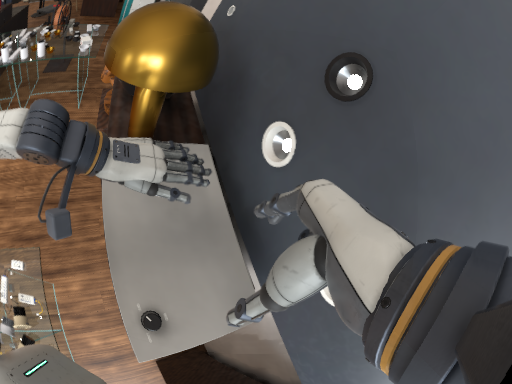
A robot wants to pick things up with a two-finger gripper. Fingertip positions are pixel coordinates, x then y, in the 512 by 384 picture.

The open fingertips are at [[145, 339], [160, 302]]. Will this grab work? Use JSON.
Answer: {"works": true}

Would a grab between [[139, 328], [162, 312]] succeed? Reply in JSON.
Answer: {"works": true}

